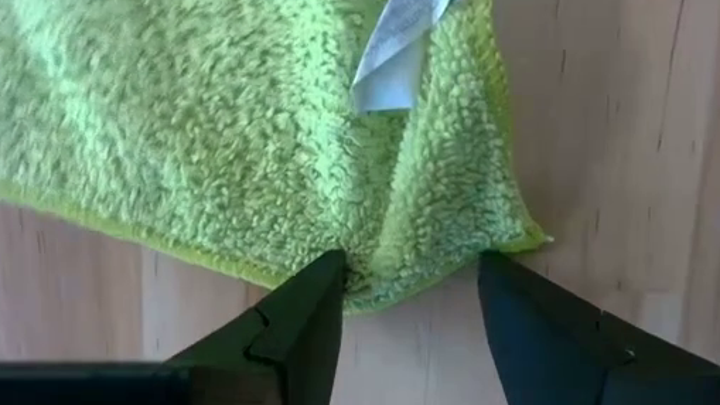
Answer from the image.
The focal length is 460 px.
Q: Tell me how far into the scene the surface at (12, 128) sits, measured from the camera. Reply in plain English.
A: In this image, the depth of the surface at (12, 128) is roughly 10.8 centimetres.
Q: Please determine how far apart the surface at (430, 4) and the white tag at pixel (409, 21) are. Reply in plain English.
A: The 3D distance between the surface at (430, 4) and the white tag at pixel (409, 21) comes to 0.5 centimetres.
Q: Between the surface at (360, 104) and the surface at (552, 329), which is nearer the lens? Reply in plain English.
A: When the surface at (552, 329) and the surface at (360, 104) are compared by distance to the camera, the closer is the surface at (552, 329).
